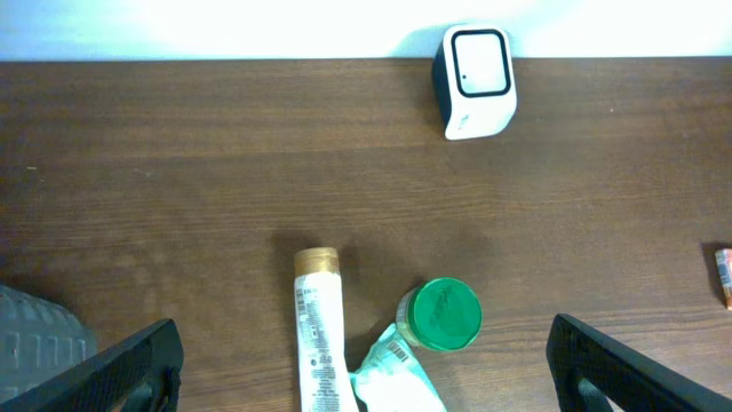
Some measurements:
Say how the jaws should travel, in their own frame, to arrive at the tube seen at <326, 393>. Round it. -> left: 2 inches, down: 9 inches, forward: 6 inches
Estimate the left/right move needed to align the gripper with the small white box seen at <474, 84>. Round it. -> right: 5 inches
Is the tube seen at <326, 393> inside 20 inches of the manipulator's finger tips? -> yes
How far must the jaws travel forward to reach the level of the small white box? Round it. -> 16 inches
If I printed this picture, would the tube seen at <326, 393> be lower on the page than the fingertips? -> yes
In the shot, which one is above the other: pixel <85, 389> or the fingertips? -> the fingertips
